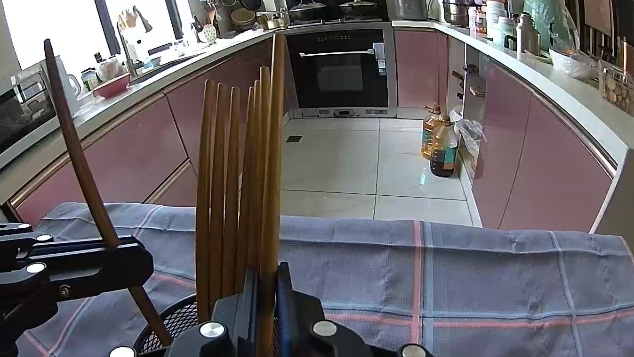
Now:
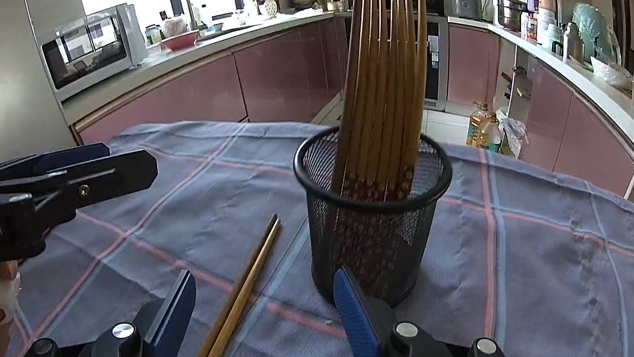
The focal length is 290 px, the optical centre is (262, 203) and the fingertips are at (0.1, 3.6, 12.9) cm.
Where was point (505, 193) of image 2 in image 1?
[444, 287]
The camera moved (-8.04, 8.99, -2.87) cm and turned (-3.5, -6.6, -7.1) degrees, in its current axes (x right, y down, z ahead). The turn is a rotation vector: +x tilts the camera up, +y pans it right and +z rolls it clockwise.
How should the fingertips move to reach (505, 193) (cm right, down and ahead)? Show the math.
Same point in image 1: (444, 287)
Lens distortion: too large to triangulate
Depth by eye ~ 21.8 cm
Right of the camera ~ 24.8 cm
Down from the camera ~ -1.1 cm
From the fingertips = (right, down, depth) - fingertips = (24.8, -1.1, 21.8) - (0.1, 3.6, 12.9) = (24.7, -4.7, 8.9) cm
Would closing now pinch that exact spot? no
